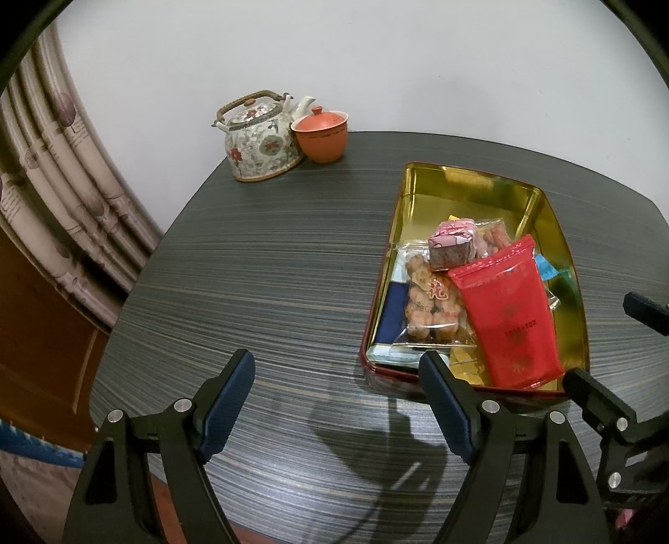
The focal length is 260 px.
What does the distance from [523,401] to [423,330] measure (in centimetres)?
9.3

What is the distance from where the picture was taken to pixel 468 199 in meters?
0.27

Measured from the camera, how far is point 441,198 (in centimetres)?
28.7

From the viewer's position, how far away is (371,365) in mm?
145

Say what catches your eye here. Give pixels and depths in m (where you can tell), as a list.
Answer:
- pink-wrapped cake [454,242]: 0.156 m
- orange lidded cup [322,136]: 0.323 m
- flowered teapot [259,138]: 0.323 m
- curtain [50,180]
- long red packet [508,318]: 0.136 m
- gold tin tray [560,234]

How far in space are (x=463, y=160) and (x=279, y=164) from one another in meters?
0.30

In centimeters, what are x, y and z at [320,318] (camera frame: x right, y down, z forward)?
(-1.4, 3.1, 22.4)

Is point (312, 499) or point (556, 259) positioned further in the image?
point (556, 259)

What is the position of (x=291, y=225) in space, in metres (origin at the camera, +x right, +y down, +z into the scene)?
(-0.055, -0.070, 0.301)

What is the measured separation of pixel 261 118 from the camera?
31.2 centimetres

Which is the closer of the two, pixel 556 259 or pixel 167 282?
pixel 556 259

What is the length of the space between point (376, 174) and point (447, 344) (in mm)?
271

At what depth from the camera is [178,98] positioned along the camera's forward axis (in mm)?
386

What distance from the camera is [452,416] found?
7.2 cm

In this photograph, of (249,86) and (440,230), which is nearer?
(440,230)

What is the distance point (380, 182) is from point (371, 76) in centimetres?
22.4

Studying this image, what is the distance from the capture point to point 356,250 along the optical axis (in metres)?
0.26

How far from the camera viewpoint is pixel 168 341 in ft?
0.76
